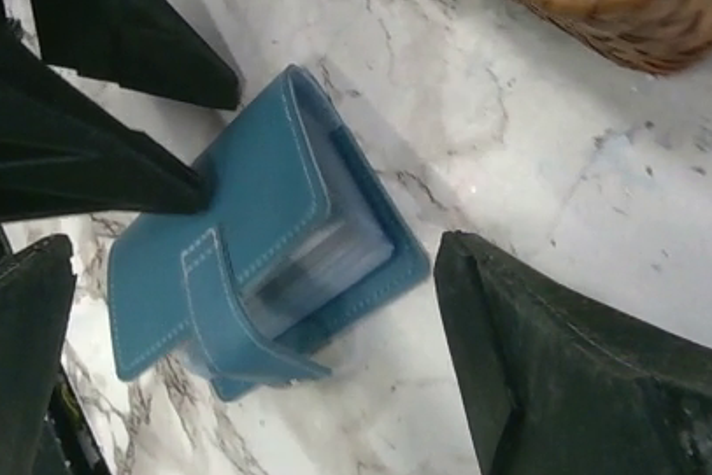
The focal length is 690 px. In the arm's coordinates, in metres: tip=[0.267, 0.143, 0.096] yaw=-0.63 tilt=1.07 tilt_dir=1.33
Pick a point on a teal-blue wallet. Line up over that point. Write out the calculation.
Teal-blue wallet: pixel (202, 281)
Spot straight below the gripper: (424, 238)
Gap right in the picture ≈ -0.056 m
Gap up in the picture ≈ -0.012 m
Picture right, in the arm's axes = (cos(yaw), sin(yaw)) = (cos(-0.63), sin(-0.63)) = (0.808, -0.589)
Picture up, in the arm's axes = (-sin(yaw), cos(yaw)) = (0.589, 0.808)
Move = gap right × picture right + gap up × picture up = -0.056 × (0.808, -0.589) + (-0.012) × (0.589, 0.808) = (-0.052, 0.023) m
Goal = tip + move = (0.267, 0.143) + (-0.052, 0.023) = (0.215, 0.166) m
Distance to move = √((-0.052)² + 0.023²) = 0.057 m
Lined up to begin with (within 0.02 m)? 0.057 ≥ 0.02, so no
